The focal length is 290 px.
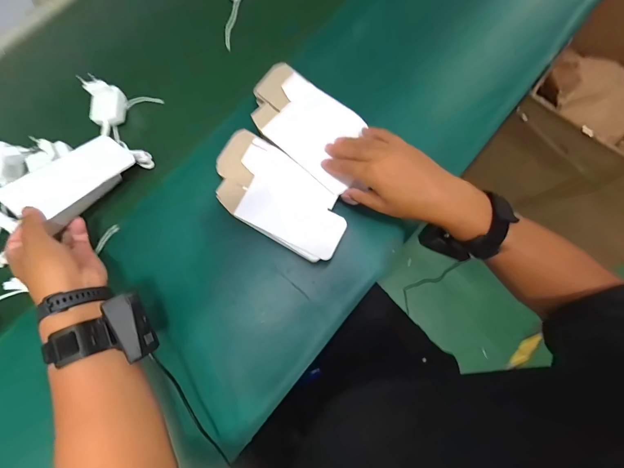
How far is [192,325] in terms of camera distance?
1.308 feet

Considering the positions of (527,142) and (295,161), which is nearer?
(295,161)

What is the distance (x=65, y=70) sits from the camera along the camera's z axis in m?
0.564

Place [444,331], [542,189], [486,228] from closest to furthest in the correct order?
[486,228] → [542,189] → [444,331]

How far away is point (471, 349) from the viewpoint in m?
1.304

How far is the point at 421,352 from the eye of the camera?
0.500 m

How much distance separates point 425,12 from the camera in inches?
35.70

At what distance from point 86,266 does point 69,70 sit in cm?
48.6

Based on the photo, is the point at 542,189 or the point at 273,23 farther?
the point at 542,189

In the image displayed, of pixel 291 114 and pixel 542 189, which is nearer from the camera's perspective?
pixel 291 114

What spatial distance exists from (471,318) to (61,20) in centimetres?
155.6

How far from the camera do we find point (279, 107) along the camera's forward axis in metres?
0.414

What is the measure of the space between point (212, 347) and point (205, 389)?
0.052 metres

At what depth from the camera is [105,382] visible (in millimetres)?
284

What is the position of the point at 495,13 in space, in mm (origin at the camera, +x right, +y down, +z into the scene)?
(467, -563, 732)

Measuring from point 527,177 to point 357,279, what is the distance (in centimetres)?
64.8

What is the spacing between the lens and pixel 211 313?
0.406 metres

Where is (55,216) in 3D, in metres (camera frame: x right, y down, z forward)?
(-0.313, -0.022, 0.351)

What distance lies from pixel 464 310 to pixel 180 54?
135.9 centimetres

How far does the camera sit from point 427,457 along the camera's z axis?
34.3 cm

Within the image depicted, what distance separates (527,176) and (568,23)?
1.242 ft

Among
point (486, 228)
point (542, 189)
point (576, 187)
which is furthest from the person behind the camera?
point (542, 189)

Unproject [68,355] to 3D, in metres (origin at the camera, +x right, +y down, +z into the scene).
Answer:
(-0.235, 0.117, 0.278)
